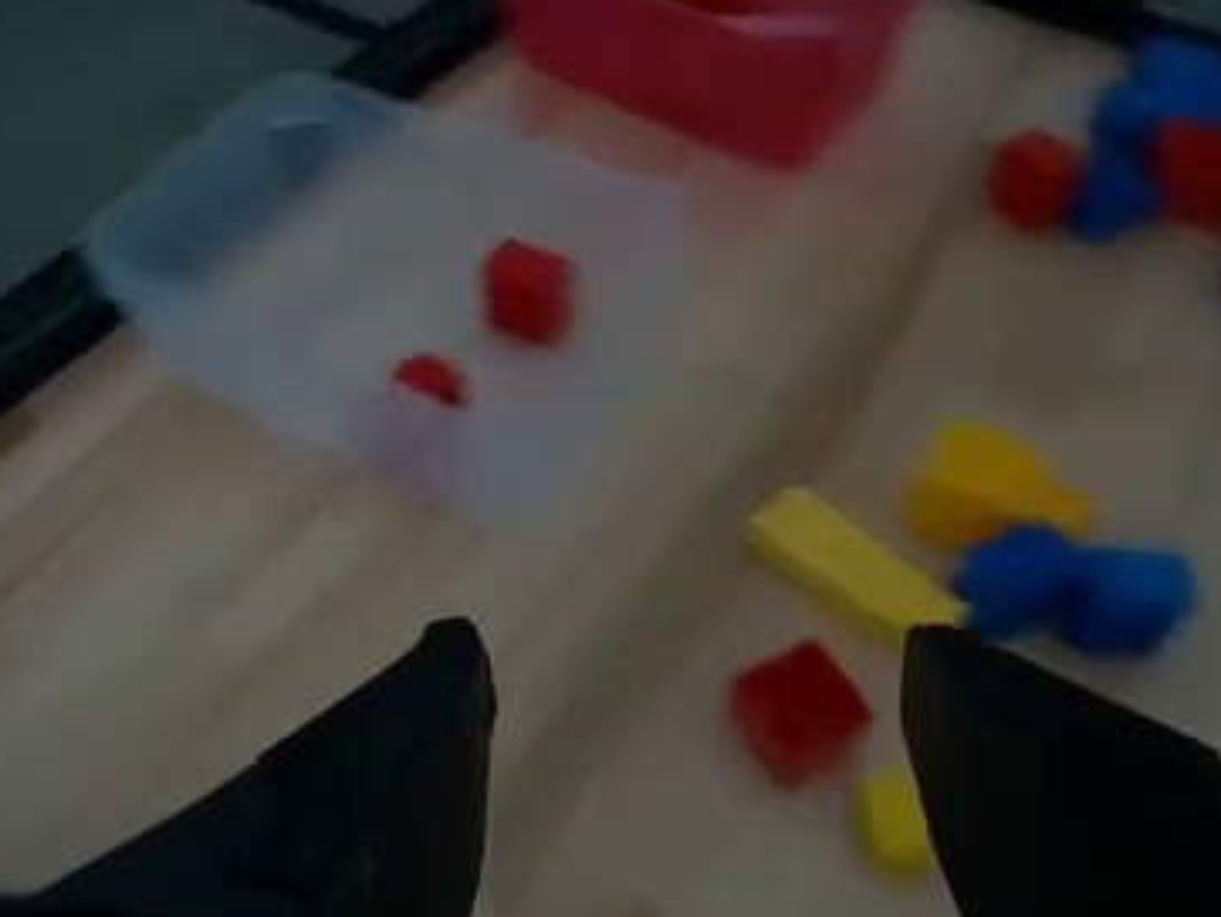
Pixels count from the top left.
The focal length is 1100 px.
> Suppose the red block at (799, 712) gets nudged to the right in the picture; would it end up more centred? Format: JSON
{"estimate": "no"}
> If this photo were flipped top to bottom, which half would the blue block at (1019, 576) appear in, left or right? Format: JSON
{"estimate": "right"}
> Told to pick the object farther right in the photo, which should the robot choose: the blue block at (1019, 576) or the red block at (799, 712)? Format: JSON
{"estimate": "the blue block"}
